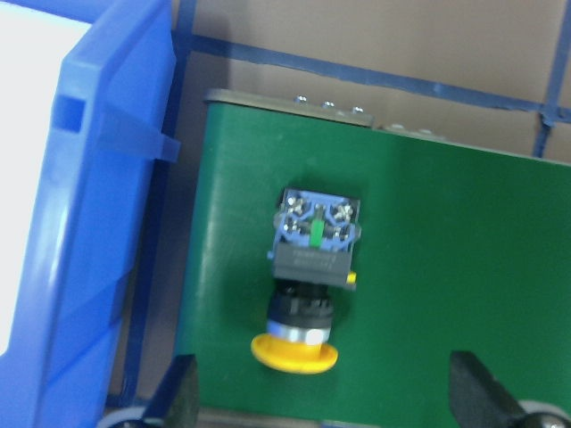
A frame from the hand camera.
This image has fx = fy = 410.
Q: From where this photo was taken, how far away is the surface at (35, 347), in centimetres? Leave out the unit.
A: 12.9
